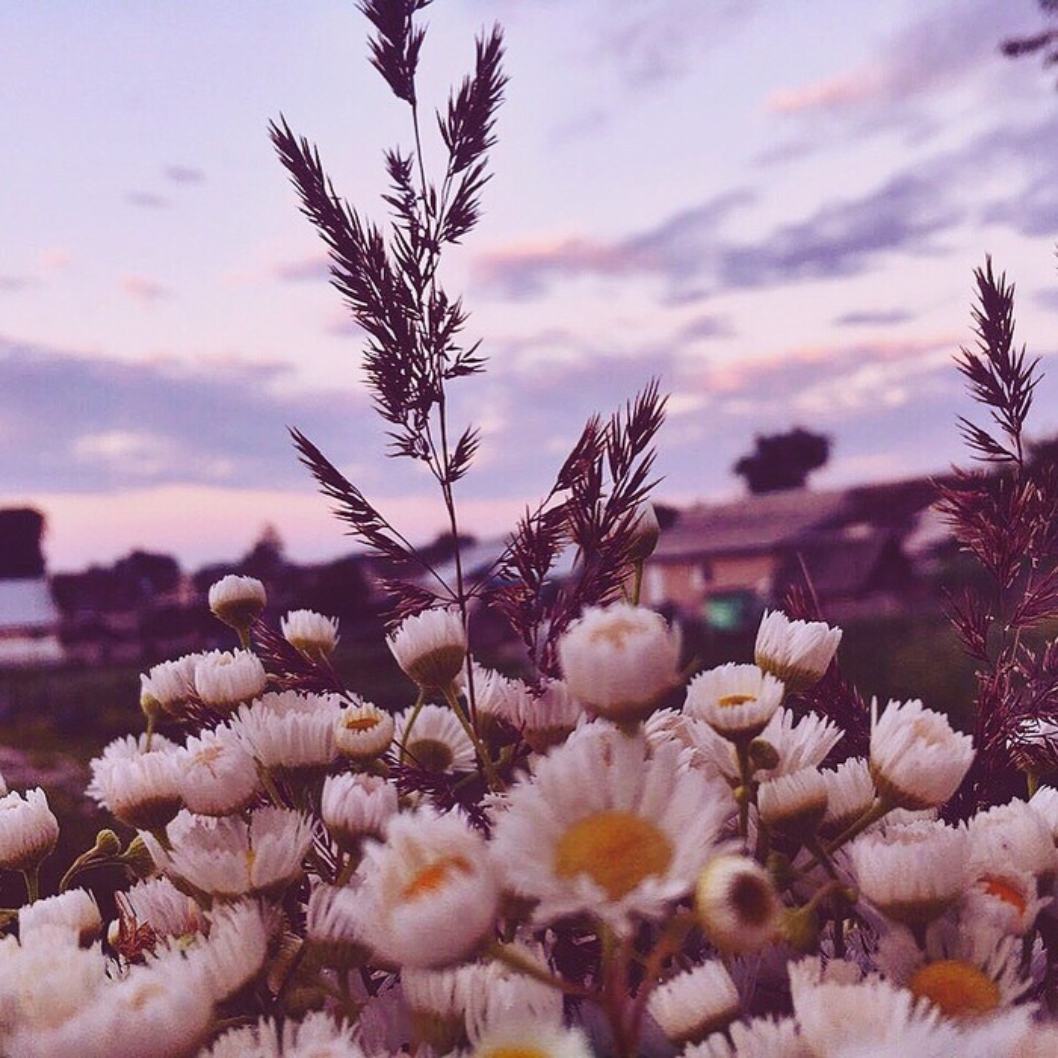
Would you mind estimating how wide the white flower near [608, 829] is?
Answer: roughly 0.8 inches
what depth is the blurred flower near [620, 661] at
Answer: roughly 6.0 inches
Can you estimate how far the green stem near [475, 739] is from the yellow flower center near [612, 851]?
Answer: roughly 1.8 inches
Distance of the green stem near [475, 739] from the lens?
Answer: roughly 7.8 inches
